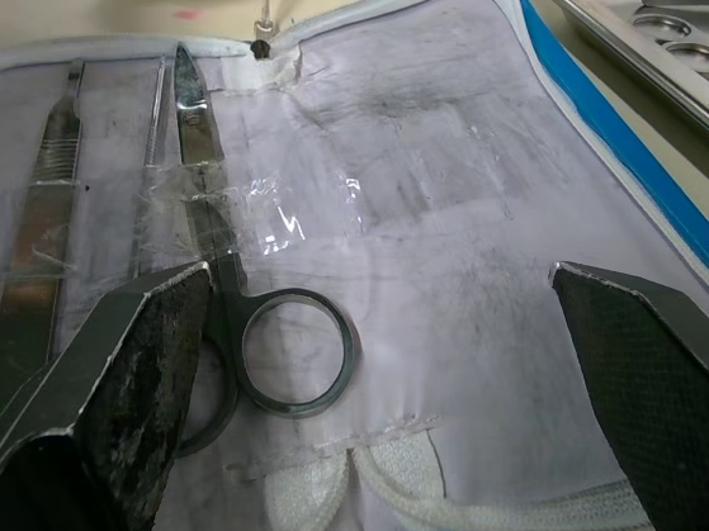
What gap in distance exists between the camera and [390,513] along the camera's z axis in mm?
81

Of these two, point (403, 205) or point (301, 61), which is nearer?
point (403, 205)

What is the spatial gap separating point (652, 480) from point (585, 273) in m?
0.034

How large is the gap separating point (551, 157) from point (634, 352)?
63 mm

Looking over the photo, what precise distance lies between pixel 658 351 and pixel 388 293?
4.9 cm

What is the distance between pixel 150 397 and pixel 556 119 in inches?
4.61

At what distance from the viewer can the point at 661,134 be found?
135mm

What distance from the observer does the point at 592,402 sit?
8.8cm

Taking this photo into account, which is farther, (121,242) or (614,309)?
(121,242)

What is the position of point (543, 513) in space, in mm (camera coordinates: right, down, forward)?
(29, 39, 79)

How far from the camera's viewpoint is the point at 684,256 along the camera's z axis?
0.351ft

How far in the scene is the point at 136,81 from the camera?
13.9cm

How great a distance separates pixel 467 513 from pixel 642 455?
0.089ft

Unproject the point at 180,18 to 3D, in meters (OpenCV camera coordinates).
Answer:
(-0.062, -0.088, 0.171)

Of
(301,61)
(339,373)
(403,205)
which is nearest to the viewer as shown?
(339,373)

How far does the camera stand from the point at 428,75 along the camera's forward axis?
142 mm

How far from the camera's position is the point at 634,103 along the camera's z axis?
14.4 cm

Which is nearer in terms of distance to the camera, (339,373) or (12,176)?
(339,373)

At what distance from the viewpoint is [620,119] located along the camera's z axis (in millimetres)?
132

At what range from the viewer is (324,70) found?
14.4 cm

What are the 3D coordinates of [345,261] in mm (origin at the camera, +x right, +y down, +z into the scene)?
(-2, -1, 108)

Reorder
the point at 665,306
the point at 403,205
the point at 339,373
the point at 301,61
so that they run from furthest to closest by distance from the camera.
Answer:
the point at 301,61, the point at 403,205, the point at 339,373, the point at 665,306

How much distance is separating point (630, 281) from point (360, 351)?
0.048m
